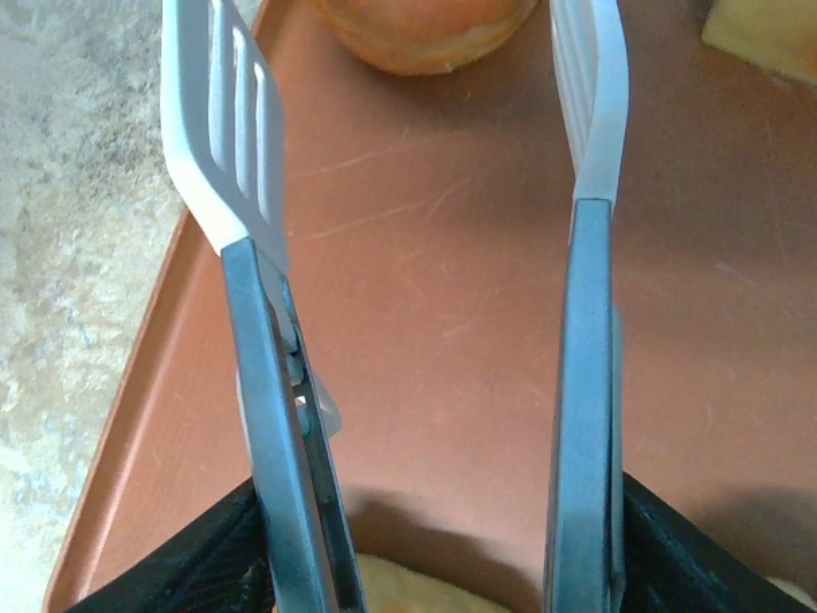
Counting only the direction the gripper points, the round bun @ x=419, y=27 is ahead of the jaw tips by 0.125 meters.
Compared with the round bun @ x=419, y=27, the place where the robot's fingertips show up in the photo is lower.
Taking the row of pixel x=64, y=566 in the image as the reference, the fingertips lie above it.
